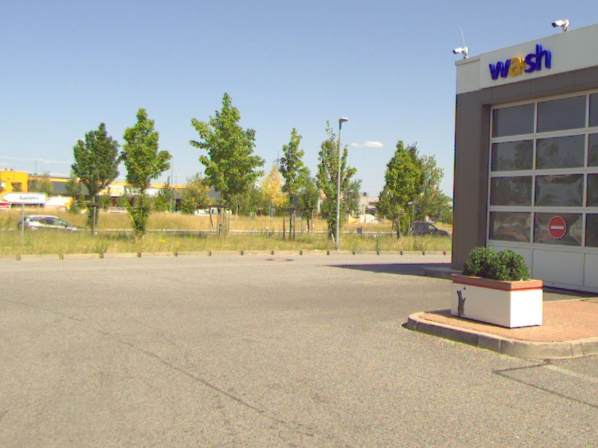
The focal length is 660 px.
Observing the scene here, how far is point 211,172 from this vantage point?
3129 cm

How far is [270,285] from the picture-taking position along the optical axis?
37.7 ft

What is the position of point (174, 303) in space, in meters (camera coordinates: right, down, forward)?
(-1.74, 1.08, 9.39)

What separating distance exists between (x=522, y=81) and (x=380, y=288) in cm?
488

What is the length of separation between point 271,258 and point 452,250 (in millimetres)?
5517

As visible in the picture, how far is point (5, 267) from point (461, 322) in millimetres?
10515

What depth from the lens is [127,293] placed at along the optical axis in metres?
10.5

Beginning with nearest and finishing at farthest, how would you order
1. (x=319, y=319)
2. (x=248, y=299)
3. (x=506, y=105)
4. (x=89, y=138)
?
(x=319, y=319), (x=248, y=299), (x=506, y=105), (x=89, y=138)

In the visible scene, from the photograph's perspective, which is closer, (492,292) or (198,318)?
(492,292)

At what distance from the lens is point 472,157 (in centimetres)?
1375

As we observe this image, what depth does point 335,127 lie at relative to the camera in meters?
26.4

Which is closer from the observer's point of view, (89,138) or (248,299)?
(248,299)

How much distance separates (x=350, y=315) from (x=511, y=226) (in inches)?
311

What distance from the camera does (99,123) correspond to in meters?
31.9

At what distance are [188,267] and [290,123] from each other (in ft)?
66.4

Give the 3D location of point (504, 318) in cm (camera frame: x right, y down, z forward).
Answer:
(225, 99, 721)

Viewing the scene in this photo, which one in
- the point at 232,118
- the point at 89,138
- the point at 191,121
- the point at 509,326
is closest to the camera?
the point at 509,326

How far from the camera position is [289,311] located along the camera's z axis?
8.72m

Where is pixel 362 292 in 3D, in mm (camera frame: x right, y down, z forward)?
(1009, 1051, 10545)

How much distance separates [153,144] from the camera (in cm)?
2675

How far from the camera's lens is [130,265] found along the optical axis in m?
15.1

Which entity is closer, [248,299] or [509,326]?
[509,326]

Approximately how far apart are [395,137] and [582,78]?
78.9ft
